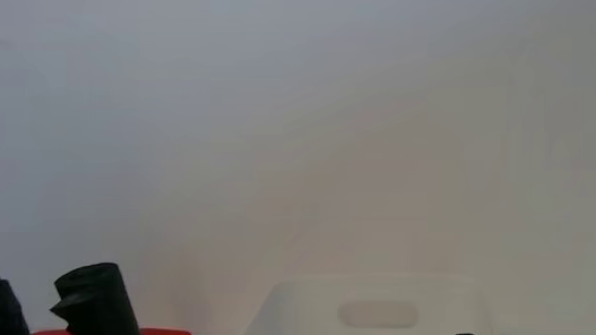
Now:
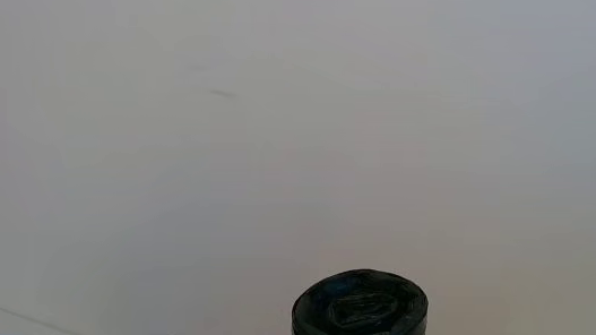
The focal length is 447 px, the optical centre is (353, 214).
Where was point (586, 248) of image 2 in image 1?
[348, 116]
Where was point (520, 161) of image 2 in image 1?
[278, 53]
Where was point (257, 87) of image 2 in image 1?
[32, 32]
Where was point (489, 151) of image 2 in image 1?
[250, 49]
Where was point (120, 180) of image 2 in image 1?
out of view
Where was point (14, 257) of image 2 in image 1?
out of view
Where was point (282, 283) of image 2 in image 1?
[118, 216]
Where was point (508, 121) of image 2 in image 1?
[258, 19]
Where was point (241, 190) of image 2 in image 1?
[52, 137]
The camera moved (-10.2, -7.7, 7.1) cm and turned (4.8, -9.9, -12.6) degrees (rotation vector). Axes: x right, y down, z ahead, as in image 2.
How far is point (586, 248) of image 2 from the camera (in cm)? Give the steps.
In image 1: (348, 116)
Lens distortion: small
With the camera's turn undone = (348, 116) rotated by (-4.8, 9.9, 12.6) degrees = (442, 163)
Disparity in x = 442 - 586 = -144 px
Pixels from centre = 442 - 353 = 89 px
Depth = (focal length × move right - pixels from centre × move ahead) / disparity = (447 × (-10.2) - 89 × 7.1) / (-144) = (-4559.4 - 631.9) / (-144) = -5191.3 / (-144) = 36.1 cm
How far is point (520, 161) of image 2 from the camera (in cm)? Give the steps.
In image 1: (278, 53)
Lens distortion: small
With the camera's turn undone = (278, 53) rotated by (-4.8, 9.9, 12.6) degrees = (388, 91)
Disparity in x = 388 - 520 = -132 px
Pixels from centre = 388 - 353 = 35 px
Depth = (focal length × move right - pixels from centre × move ahead) / disparity = (447 × (-10.2) - 35 × 7.1) / (-132) = (-4559.4 - 248.5) / (-132) = -4807.9 / (-132) = 36.4 cm
